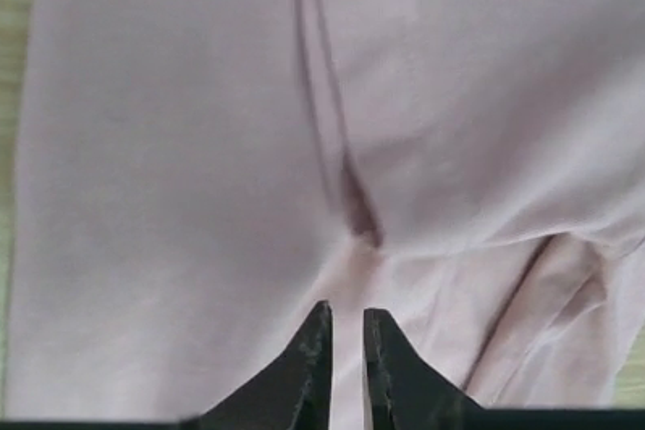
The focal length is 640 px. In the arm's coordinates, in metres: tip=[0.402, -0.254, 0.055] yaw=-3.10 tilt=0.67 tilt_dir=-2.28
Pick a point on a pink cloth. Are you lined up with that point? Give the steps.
Pink cloth: pixel (451, 91)
Where the gripper would land, going straight down: (294, 269)
Gap right in the image ~ 0.044 m
Gap up in the image ~ 0.046 m
Image right, in the arm's axes = (cos(yaw), sin(yaw)) = (cos(-3.10), sin(-3.10)) = (-0.999, -0.042)
Image up, in the arm's axes = (-sin(yaw), cos(yaw)) = (0.042, -0.999)
Move = gap right * image right + gap up * image up = 0.044 * (-0.999, -0.042) + 0.046 * (0.042, -0.999) = (-0.042, -0.048) m
Goal = tip + move = (0.402, -0.254) + (-0.042, -0.048) = (0.360, -0.302) m
Distance to move = sqrt((-0.042)**2 + (-0.048)**2) = 0.064 m
Lined up (within 0.02 m)? 0.064 >= 0.02, so no
